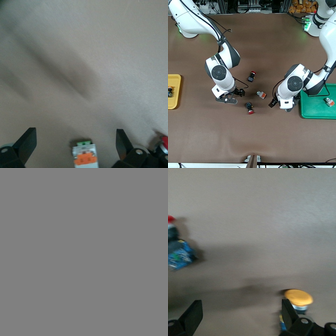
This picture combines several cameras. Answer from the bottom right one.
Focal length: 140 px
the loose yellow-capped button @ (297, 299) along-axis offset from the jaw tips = 3 centimeters
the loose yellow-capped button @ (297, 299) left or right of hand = right
